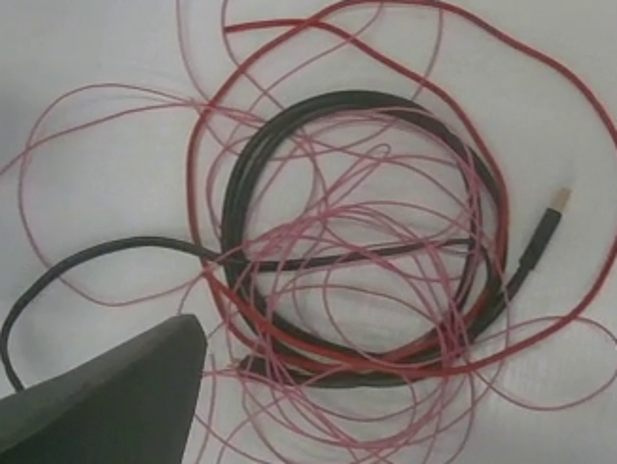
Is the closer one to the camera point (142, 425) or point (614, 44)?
point (142, 425)

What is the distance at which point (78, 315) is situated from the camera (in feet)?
1.310

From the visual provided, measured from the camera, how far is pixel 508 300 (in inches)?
12.64

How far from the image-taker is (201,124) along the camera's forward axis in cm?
39.8

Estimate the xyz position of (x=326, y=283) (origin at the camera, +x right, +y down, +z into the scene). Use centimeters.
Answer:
(0.9, 2.4, 35.5)

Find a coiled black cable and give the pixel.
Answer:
(252, 161)

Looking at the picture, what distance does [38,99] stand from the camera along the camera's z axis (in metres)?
0.437

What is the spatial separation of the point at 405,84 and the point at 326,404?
0.160m

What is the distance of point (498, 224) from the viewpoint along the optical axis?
0.332 m

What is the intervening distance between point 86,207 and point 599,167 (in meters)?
0.264

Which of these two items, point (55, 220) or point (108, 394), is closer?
point (108, 394)

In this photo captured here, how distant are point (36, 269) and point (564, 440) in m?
0.284

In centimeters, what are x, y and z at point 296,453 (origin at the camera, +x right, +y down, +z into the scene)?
(-0.5, 10.3, 34.5)

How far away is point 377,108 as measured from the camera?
36.0cm

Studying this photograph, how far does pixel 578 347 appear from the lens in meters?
0.311

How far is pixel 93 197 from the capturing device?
0.411 meters

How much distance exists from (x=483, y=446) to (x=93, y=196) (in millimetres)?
240

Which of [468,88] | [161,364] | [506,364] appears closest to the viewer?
[161,364]
